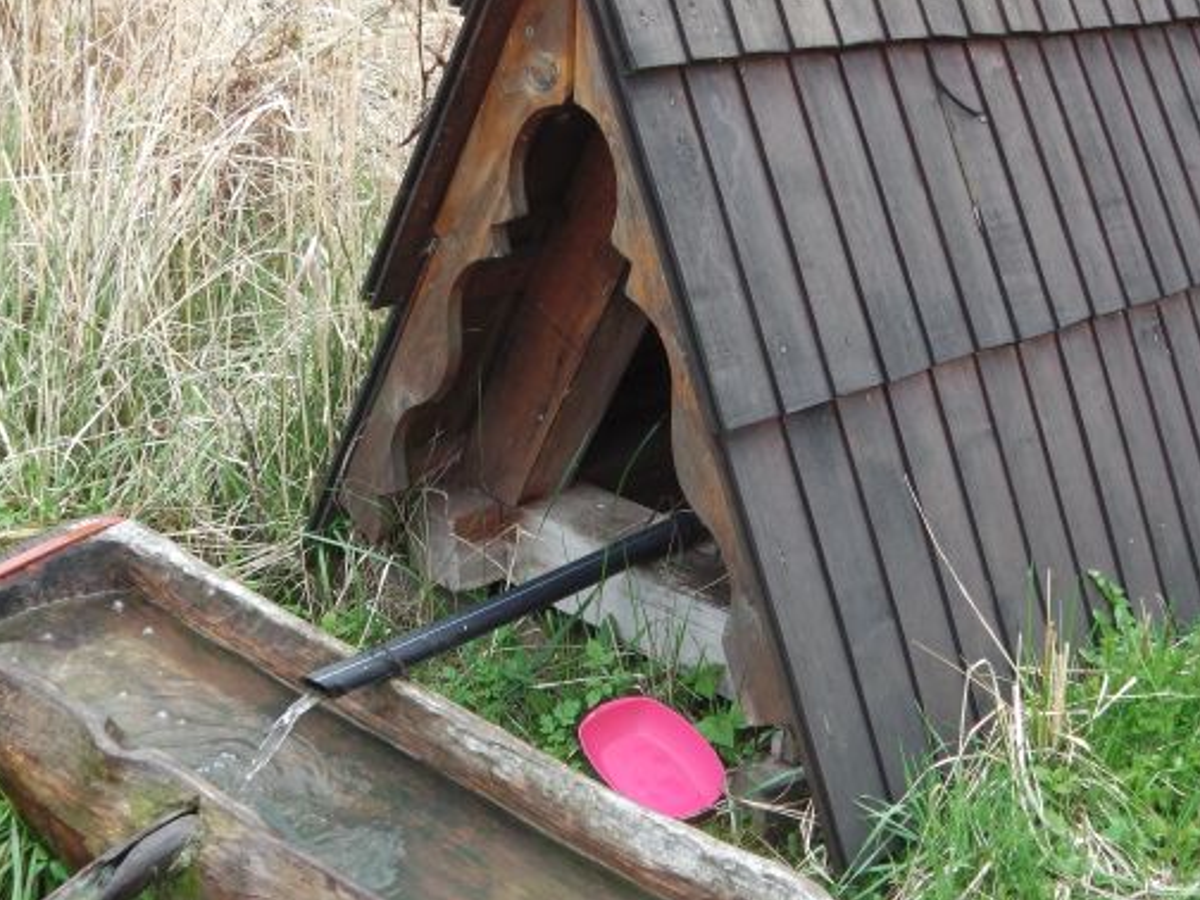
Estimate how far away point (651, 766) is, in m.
3.15
